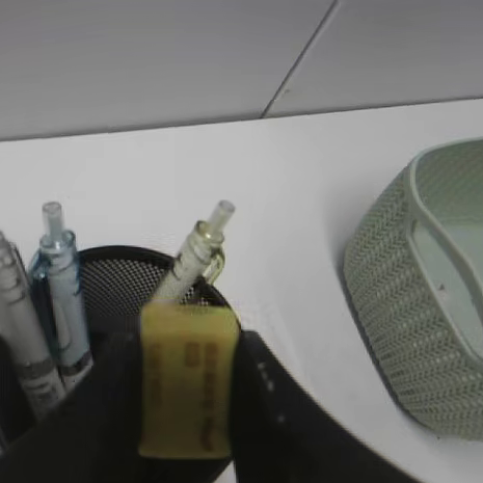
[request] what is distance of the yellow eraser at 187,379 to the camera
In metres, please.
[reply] 0.106
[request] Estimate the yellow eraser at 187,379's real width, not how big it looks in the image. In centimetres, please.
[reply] 1.8
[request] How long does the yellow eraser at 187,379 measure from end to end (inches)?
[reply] 1.3
